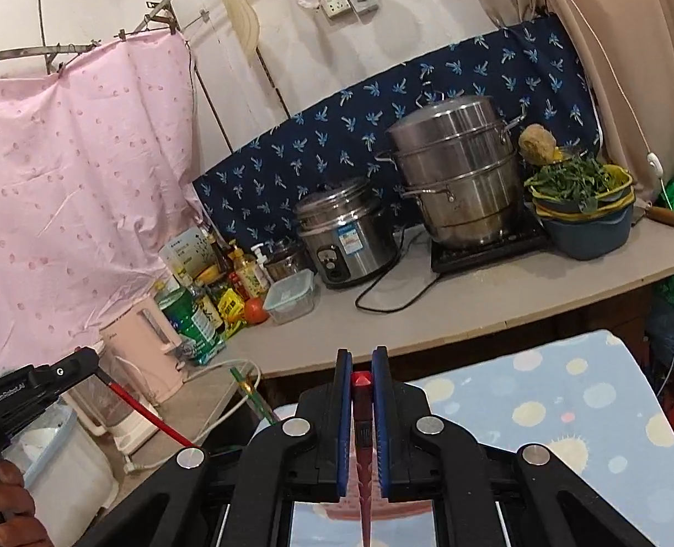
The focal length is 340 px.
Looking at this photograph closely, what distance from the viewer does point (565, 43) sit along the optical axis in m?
0.67

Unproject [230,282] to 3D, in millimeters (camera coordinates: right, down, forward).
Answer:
(-365, 31, 1129)

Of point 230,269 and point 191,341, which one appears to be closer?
point 191,341

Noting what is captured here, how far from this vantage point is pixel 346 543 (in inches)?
12.98

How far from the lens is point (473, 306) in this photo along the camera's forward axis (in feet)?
2.04

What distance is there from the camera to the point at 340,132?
1035 mm

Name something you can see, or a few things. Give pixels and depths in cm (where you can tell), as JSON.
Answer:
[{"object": "blue dotted cloth", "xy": [554, 401], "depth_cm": 37.4}, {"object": "pink slotted holder", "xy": [360, 509]}]

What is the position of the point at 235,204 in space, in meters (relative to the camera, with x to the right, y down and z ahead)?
(-0.401, -0.271, 1.282)

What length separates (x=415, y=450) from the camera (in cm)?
7.0

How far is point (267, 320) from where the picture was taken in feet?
3.32

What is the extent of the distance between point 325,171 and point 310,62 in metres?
0.42

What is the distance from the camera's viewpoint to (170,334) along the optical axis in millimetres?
769

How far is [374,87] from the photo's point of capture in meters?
0.94

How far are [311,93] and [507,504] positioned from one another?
4.156ft

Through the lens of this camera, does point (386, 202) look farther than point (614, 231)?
Yes

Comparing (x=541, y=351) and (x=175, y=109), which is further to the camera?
(x=175, y=109)

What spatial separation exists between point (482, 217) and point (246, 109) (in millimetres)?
984

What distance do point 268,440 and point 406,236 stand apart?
1.11 meters
